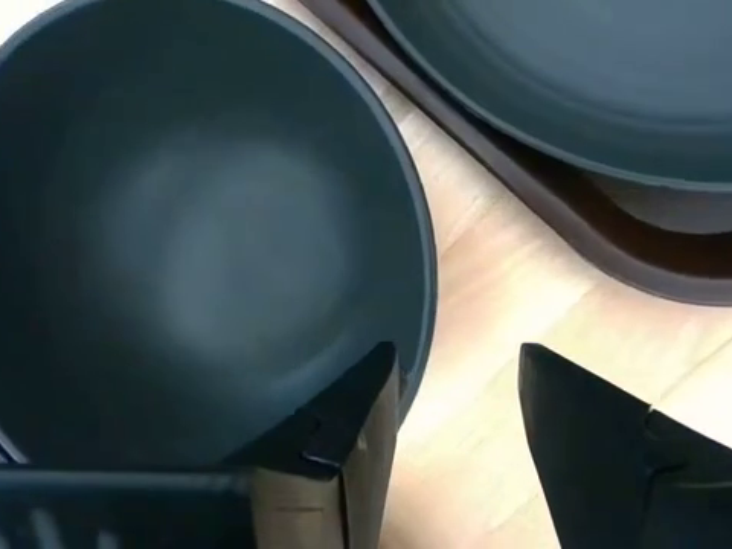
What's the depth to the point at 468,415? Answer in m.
0.196 metres
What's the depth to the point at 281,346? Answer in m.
0.192 metres
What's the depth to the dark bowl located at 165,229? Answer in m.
0.193 metres
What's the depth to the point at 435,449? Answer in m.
0.199 metres
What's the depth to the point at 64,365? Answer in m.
0.177 metres
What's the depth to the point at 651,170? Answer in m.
0.146 metres
